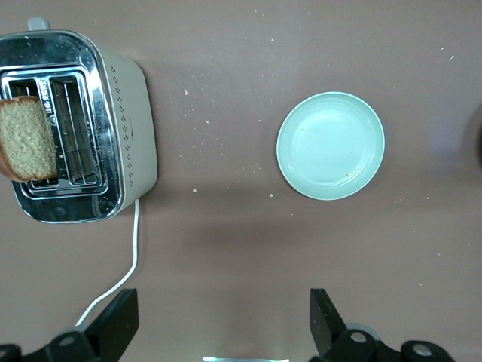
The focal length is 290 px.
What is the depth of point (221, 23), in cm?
51.1
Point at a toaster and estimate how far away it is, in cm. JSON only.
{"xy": [91, 90], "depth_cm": 36.4}
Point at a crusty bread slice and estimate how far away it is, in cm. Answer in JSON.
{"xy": [27, 146], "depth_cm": 36.4}
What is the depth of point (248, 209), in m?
0.58
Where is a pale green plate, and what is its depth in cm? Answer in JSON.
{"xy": [330, 146], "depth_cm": 55.2}
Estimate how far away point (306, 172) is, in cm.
56.3
